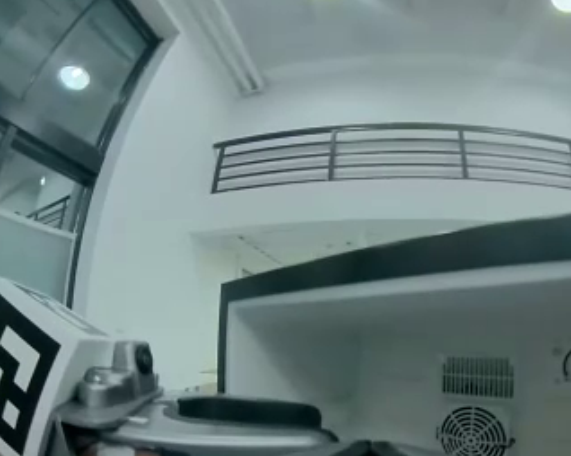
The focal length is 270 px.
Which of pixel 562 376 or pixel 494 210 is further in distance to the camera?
pixel 494 210

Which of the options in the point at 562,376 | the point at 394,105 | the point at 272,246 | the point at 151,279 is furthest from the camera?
the point at 272,246

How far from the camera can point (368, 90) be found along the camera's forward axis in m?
3.652

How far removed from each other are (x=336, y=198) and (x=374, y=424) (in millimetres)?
2691

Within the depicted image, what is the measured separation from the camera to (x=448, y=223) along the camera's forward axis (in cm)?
244.1

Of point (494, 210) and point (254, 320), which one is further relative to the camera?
point (494, 210)

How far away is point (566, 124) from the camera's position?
2.530 meters

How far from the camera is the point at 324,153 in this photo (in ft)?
11.069

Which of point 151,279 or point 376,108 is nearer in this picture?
point 151,279

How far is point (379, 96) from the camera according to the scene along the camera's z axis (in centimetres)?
355.1

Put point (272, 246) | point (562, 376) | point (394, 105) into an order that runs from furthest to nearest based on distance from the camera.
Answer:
1. point (272, 246)
2. point (394, 105)
3. point (562, 376)

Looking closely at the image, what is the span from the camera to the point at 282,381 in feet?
0.901

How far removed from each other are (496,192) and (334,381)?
294.7 cm

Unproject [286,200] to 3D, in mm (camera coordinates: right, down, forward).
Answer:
(6, -303, 3101)

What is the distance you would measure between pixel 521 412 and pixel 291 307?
0.270 meters

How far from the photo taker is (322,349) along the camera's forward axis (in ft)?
1.044

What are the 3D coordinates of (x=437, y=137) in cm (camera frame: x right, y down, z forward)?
(171.9, -119.6, 298.4)

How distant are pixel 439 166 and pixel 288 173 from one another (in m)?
1.772

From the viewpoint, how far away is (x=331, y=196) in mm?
2923

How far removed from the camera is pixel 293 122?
3.807 meters

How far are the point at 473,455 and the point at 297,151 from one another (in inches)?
140.46

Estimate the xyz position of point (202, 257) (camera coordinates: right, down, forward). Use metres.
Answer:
(-1.085, 0.350, 3.651)

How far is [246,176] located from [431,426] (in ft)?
11.723
